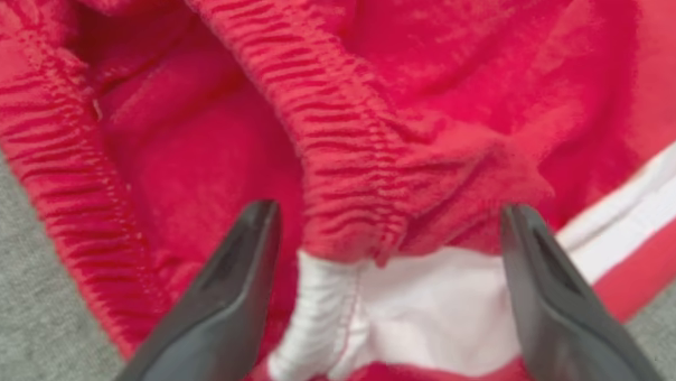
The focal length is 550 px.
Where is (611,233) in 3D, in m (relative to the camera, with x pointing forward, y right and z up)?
(0.119, 0.062, -0.010)

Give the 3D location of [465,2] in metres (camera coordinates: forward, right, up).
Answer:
(0.130, 0.031, 0.046)

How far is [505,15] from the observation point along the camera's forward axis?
0.132 metres

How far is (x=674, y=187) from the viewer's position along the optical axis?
121 mm

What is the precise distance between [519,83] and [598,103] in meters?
0.020

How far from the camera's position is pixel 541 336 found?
0.080 meters

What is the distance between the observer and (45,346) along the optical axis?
0.109 m

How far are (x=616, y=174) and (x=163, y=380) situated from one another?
0.109m

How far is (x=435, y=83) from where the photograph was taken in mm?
131

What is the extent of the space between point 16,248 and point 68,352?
1.06 inches

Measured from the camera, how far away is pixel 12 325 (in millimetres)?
111

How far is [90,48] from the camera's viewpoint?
12.8cm

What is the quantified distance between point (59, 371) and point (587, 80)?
0.440 ft

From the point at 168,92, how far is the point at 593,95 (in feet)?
0.333

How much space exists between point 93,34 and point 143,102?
21 mm

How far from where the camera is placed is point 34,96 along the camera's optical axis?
0.117 meters

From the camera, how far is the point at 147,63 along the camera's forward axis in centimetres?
12.5

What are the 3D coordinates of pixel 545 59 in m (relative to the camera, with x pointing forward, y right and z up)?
(0.133, 0.052, 0.033)
